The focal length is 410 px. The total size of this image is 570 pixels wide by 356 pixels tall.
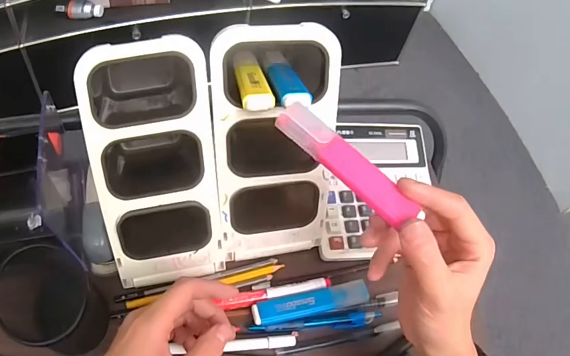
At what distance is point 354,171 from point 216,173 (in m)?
0.138

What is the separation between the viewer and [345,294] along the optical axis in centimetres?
40.4

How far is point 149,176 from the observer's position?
1.151 feet

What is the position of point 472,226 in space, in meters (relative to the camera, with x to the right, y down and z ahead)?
(0.134, 0.034, 0.269)

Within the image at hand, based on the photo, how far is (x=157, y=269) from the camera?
371mm

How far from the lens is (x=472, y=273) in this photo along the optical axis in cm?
27.2

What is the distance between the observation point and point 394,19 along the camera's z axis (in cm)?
152.7

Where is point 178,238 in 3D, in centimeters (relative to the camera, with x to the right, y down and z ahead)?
(-9.7, 5.6, 36.4)

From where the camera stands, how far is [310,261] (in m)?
0.438

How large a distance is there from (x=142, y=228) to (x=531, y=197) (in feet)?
5.532

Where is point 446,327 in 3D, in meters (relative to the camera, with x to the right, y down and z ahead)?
(0.120, 0.108, 0.270)

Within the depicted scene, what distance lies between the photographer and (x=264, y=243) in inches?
16.15

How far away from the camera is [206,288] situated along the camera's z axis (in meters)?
0.320

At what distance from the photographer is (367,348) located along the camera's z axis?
15.62 inches
